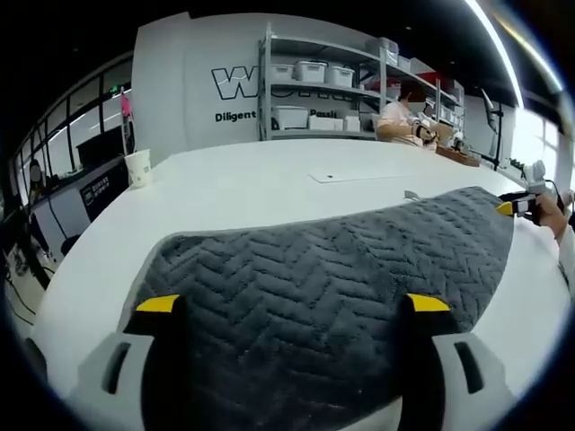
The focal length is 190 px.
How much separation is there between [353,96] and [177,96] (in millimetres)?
2531

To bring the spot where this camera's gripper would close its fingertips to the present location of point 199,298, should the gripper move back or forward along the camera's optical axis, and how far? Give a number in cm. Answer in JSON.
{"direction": "back", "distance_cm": 3.1}

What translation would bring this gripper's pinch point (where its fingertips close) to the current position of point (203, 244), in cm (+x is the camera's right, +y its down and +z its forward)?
(-6.5, -2.8, 0.9)

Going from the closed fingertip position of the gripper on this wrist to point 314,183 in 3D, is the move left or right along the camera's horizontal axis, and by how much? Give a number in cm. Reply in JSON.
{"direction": "right", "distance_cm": 4.2}

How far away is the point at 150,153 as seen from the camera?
1821mm

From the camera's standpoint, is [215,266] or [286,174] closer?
[215,266]

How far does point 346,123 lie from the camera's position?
2277 millimetres

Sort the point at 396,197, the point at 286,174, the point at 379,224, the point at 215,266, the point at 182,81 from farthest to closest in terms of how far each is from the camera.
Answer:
the point at 182,81
the point at 286,174
the point at 396,197
the point at 379,224
the point at 215,266

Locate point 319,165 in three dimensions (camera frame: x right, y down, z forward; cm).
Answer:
(6.6, -11.8, 43.8)

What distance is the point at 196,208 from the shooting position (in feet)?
0.816

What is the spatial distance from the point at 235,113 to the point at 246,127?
0.252m

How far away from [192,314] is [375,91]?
3389mm

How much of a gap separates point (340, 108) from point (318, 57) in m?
0.888

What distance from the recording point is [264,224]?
211mm

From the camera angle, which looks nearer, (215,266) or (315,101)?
(215,266)

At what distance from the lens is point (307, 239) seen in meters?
0.146

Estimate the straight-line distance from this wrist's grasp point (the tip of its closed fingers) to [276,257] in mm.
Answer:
23

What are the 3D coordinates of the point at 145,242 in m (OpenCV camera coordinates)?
(-0.175, 0.033, 0.175)

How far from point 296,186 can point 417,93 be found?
1.542m

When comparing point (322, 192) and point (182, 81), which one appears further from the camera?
point (182, 81)

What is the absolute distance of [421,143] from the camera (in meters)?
1.103

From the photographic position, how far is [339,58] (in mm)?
1971

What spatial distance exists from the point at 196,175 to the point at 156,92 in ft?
7.552

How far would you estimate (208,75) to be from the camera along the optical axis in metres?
1.764

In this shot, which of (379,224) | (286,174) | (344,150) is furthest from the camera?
(344,150)

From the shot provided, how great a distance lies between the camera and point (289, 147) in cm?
67.0

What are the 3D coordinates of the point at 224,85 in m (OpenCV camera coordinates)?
(-0.868, -1.668, 1.915)
